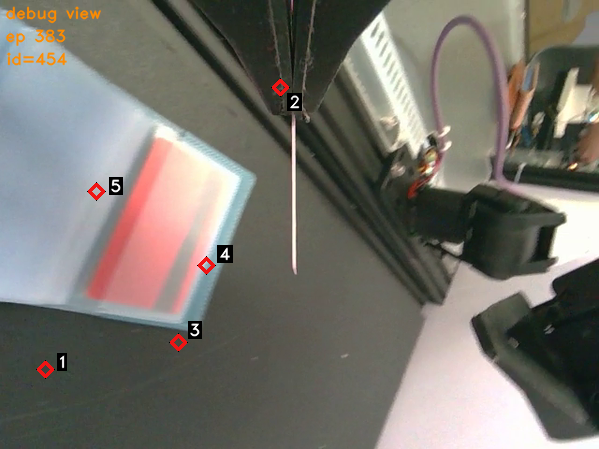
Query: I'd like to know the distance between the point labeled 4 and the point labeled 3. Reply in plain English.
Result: Roughly 5.5 centimeters.
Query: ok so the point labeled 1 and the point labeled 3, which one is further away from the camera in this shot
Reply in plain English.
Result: Farther: the point labeled 3
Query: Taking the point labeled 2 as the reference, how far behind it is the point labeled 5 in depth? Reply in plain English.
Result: Around 8.4 centimeters, I think.
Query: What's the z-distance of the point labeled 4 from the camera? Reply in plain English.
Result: That's 21.8 centimeters.
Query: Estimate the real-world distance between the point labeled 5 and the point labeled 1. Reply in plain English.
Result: The distance is about 8.9 centimeters.
